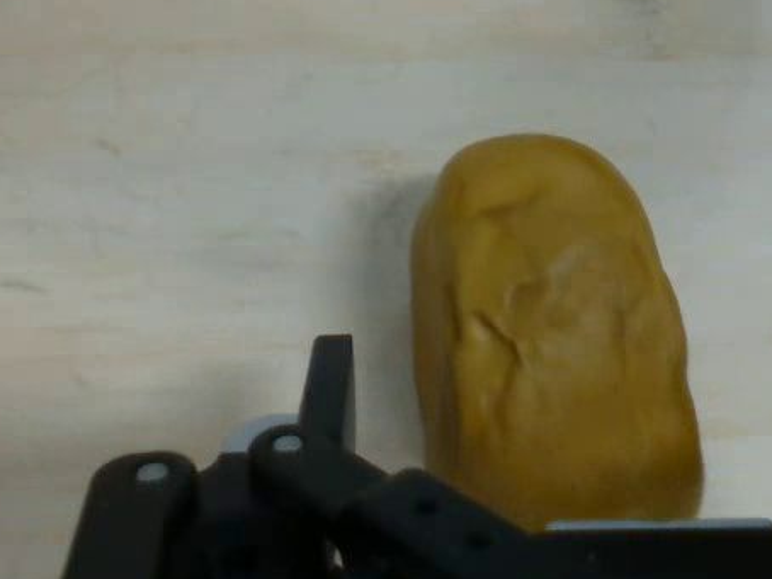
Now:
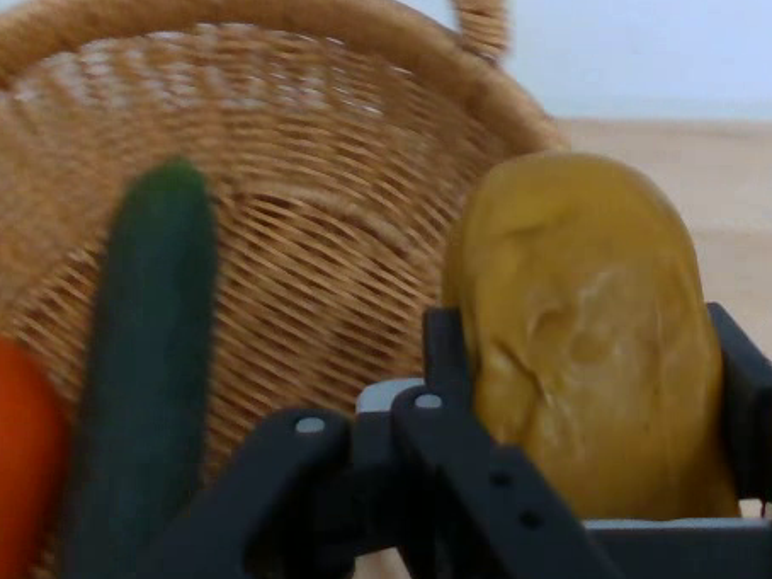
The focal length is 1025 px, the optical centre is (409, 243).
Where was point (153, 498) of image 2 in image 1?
out of view
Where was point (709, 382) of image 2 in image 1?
moved
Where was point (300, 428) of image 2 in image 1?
on the gripper
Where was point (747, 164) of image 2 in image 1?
out of view
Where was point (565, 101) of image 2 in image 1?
out of view
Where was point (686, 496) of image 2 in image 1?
moved
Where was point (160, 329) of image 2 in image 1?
out of view
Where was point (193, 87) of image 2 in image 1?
out of view
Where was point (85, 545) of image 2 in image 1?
out of view
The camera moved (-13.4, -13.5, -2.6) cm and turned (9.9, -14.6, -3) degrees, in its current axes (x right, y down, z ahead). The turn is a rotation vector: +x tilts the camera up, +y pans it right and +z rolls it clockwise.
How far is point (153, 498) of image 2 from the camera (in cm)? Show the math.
In image 1: out of view, so can't triangulate
Estimated depth ~ 28.6 cm
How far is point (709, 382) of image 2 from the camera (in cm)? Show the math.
In image 1: it moved, so can't triangulate
Estimated depth ~ 16.1 cm
